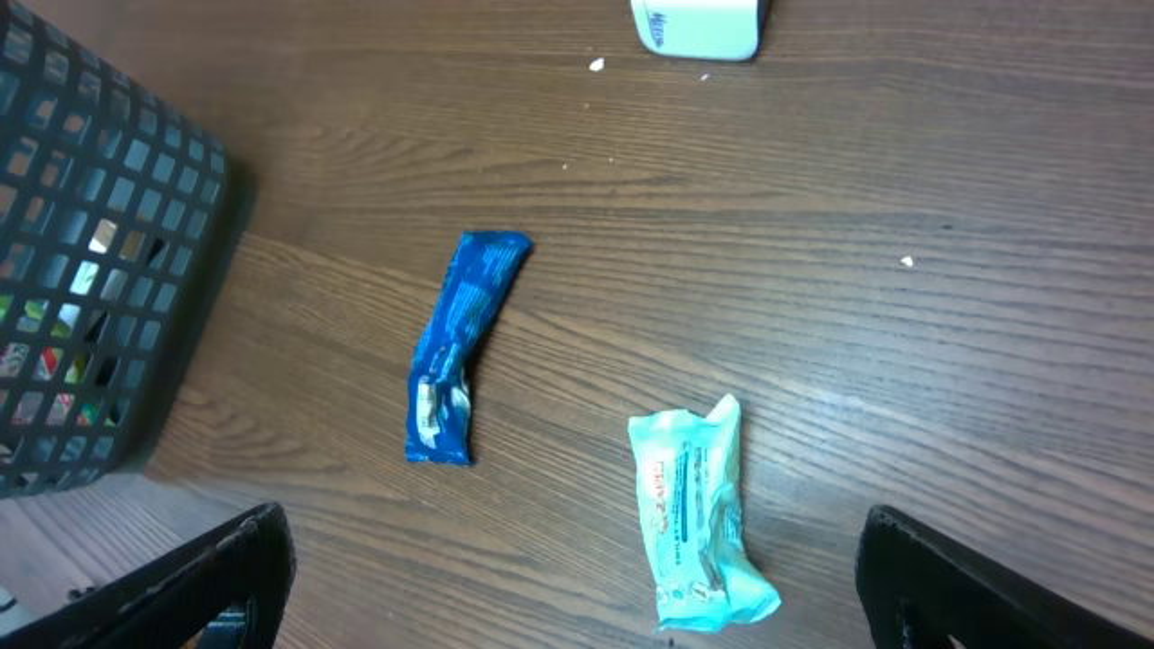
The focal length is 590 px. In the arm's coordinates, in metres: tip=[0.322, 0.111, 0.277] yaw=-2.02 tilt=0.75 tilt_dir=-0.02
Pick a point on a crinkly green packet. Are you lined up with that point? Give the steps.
Crinkly green packet: pixel (714, 592)
Going straight down, the gripper lands at: (739, 488)
Offset right in the picture: about -0.013 m
Offset up in the picture: about -0.052 m
Picture right, in the arm's axes = (cos(yaw), sin(yaw)) = (cos(-2.02), sin(-2.02)) = (-0.434, -0.901)
Picture up, in the arm's axes = (-sin(yaw), cos(yaw)) = (0.901, -0.434)
Move = offset right * picture right + offset up * picture up = -0.013 * (-0.434, -0.901) + (-0.052) * (0.901, -0.434) = (-0.041, 0.034) m
Target = tip + move = (0.322, 0.111) + (-0.041, 0.034) = (0.281, 0.145) m
Length of the move = sqrt((-0.041)^2 + 0.034^2) = 0.053 m
Lined up (within 0.02 m)? 0.053 >= 0.02, so no
